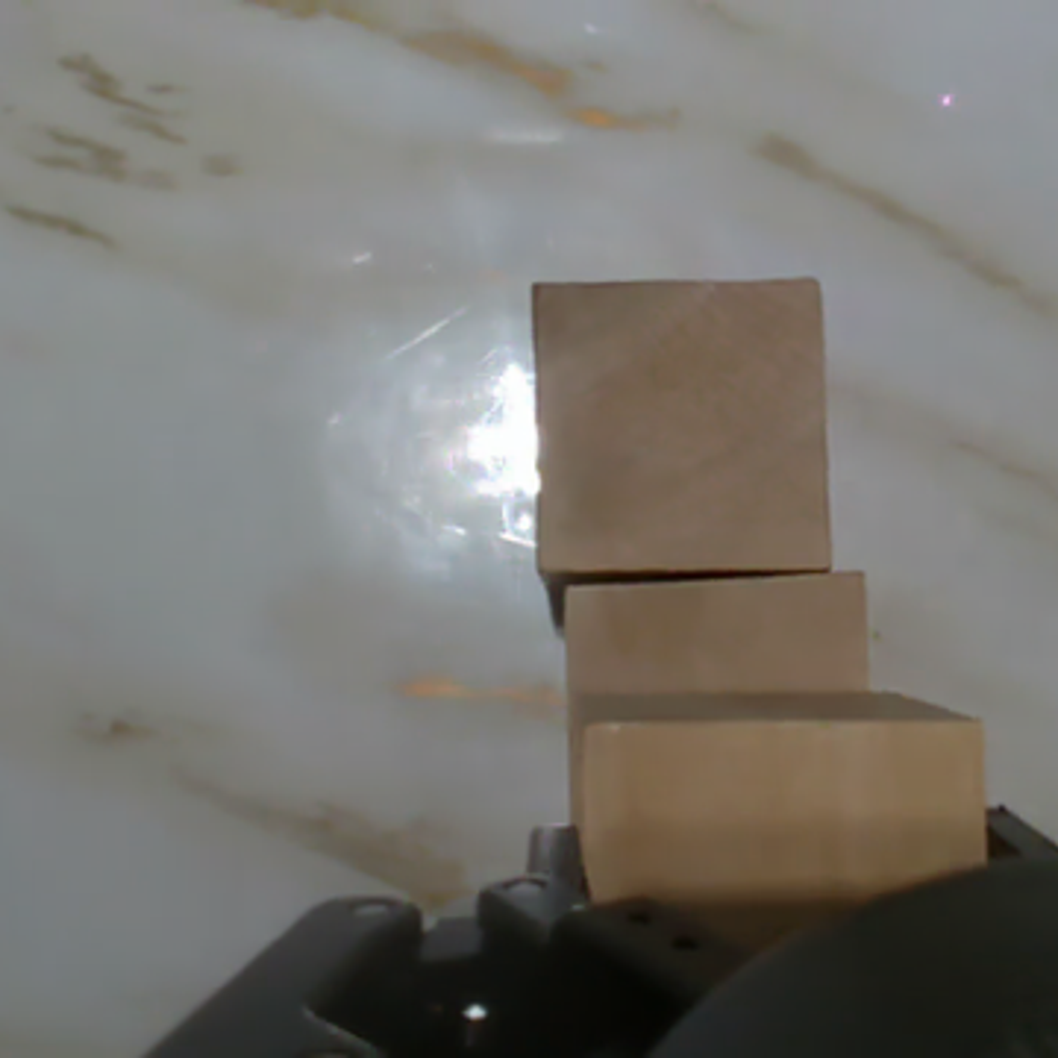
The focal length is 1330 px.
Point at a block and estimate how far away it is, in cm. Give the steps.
Position in the image: (680, 365)
Endpoints: (675, 284), (685, 572)
Apparent size = √((685 - 675)² + (572 - 284)²) = 288 px
True size ≈ 5.7 cm
Depth = focal length · true size / apparent size = 1330 · 5.7 / 288 = 26.3 cm
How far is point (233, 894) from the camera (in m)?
0.312
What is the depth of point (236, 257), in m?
0.327
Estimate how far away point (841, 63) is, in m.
0.329
